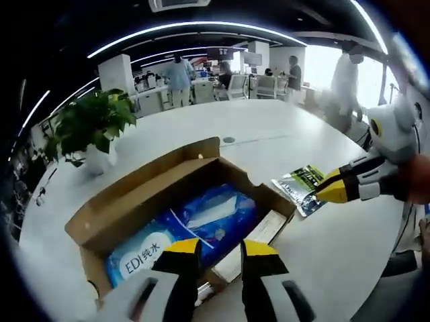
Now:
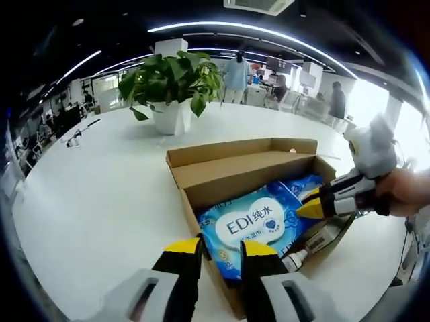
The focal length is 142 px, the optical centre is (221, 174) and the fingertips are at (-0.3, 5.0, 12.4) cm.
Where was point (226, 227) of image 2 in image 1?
[125, 267]
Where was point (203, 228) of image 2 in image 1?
[113, 269]
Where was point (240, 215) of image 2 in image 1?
[134, 254]
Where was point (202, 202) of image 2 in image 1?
[104, 248]
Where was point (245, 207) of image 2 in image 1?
[138, 246]
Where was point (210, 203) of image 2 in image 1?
[113, 245]
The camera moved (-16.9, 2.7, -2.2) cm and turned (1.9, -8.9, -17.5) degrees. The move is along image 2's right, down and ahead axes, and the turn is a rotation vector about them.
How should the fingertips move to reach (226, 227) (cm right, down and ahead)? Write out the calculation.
In image 1: (125, 267)
Lens distortion: too large to triangulate
Depth ≈ 18.9 cm
Right of the camera ≈ 0.6 cm
Down from the camera ≈ 7.3 cm
From the fingertips = (right, down, depth) - fingertips = (0.6, 7.3, 18.9) - (-0.3, 5.0, 12.4) = (0.9, 2.3, 6.5) cm
Between the fingers? no
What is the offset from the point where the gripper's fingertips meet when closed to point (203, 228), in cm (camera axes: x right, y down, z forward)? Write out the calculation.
In image 1: (113, 269)
Lens distortion: too large to triangulate
Depth ≈ 18.5 cm
Right of the camera ≈ -2.5 cm
Down from the camera ≈ 7.4 cm
From the fingertips = (right, down, depth) - fingertips = (-2.5, 7.4, 18.5) - (-0.3, 5.0, 12.4) = (-2.2, 2.4, 6.1) cm
Between the fingers? no
